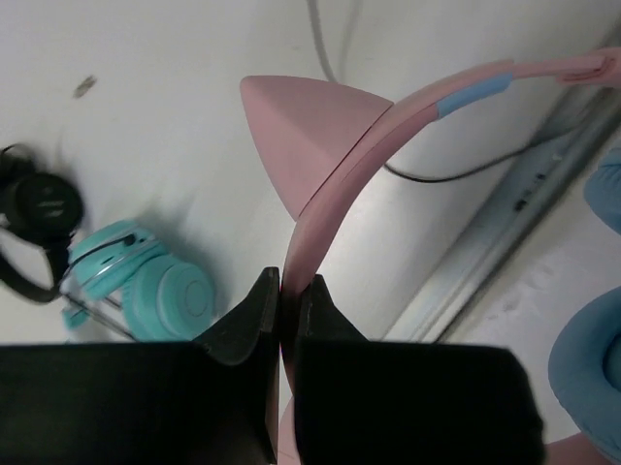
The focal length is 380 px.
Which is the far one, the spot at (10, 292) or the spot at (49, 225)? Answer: spot at (10, 292)
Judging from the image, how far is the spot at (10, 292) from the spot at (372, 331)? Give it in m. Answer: 0.462
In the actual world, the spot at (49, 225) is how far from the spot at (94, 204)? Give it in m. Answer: 0.048
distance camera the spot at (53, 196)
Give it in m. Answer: 0.388
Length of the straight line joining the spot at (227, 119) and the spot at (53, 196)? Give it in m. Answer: 0.203
